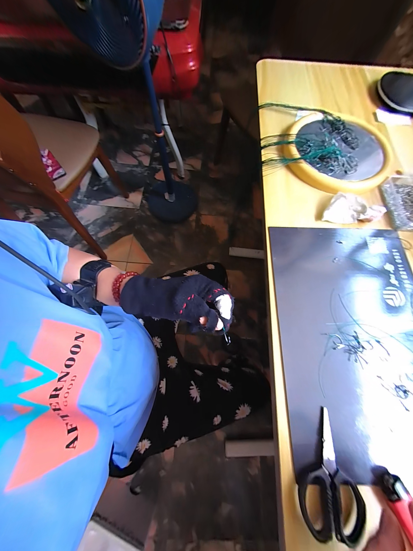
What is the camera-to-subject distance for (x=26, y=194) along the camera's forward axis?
0.728 metres

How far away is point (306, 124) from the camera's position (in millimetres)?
340

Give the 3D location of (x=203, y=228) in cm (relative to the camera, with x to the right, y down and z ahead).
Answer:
(-1.8, -30.4, 116.5)

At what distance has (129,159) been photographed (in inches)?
53.99

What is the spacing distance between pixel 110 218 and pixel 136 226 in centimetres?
18.6

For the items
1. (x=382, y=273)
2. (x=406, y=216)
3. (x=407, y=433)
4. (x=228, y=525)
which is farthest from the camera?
(x=228, y=525)

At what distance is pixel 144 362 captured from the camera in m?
0.382

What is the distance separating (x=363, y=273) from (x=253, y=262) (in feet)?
2.825

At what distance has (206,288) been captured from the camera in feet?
0.814

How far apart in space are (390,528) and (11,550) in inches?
11.83

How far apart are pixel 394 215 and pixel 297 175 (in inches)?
6.41

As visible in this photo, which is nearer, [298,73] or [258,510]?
[298,73]

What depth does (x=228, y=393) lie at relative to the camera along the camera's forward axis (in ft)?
1.511

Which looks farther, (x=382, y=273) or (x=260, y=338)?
(x=260, y=338)

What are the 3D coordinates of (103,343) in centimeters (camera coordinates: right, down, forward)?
(-16.4, 10.8, 28.5)

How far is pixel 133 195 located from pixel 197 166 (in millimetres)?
541

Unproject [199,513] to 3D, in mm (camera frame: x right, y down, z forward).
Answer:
(-32, 1046, 785)

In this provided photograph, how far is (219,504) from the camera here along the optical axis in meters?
0.795

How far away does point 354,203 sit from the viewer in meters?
0.271

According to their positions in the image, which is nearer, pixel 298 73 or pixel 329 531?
pixel 329 531

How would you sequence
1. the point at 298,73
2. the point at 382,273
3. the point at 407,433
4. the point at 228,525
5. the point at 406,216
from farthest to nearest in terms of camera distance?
the point at 228,525, the point at 298,73, the point at 406,216, the point at 382,273, the point at 407,433

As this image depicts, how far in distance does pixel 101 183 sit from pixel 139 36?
1.050 m

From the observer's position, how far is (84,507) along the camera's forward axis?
0.206 m
